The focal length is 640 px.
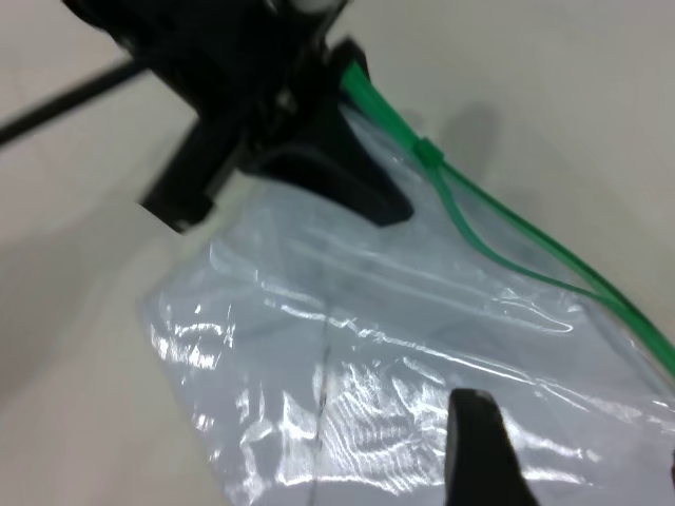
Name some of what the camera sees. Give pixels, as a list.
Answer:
- green zipper [427, 151]

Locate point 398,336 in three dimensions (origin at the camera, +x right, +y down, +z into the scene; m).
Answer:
(0.037, 0.044, 0.361)

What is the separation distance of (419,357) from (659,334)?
12.0 cm

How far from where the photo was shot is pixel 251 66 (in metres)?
0.25

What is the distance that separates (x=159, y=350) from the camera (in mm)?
405

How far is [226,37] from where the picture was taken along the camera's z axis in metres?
0.24

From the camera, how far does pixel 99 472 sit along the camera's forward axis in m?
0.39

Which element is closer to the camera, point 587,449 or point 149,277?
point 587,449

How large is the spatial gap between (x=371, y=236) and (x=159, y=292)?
0.14 m

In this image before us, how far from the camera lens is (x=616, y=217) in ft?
1.14

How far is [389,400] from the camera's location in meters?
0.35

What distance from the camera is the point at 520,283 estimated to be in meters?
0.35

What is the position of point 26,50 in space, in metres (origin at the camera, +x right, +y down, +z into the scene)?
(-0.253, -0.173, 0.537)

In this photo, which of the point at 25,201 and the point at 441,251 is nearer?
the point at 441,251

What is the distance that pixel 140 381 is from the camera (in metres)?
0.40

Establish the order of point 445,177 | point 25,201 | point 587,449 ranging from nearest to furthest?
point 587,449, point 445,177, point 25,201

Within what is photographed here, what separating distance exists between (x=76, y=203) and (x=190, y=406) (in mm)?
183
